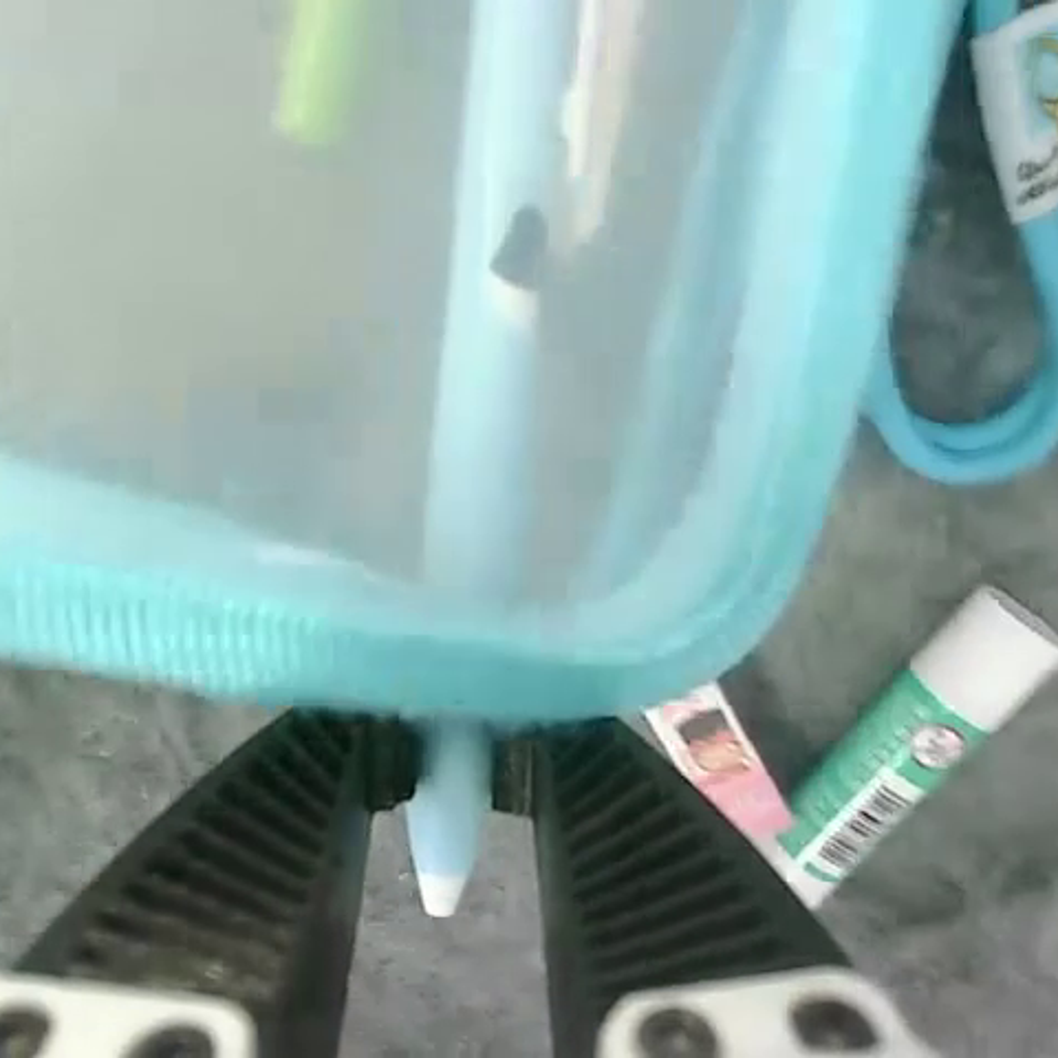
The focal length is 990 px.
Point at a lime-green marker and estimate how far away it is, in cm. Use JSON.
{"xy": [318, 67], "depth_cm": 15.0}
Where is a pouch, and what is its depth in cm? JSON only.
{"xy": [131, 331], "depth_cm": 15.6}
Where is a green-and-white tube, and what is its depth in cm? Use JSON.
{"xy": [920, 746], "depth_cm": 19.8}
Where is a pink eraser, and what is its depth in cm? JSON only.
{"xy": [715, 750], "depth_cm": 20.0}
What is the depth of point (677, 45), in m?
0.14
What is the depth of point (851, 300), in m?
0.11
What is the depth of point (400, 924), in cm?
24.0
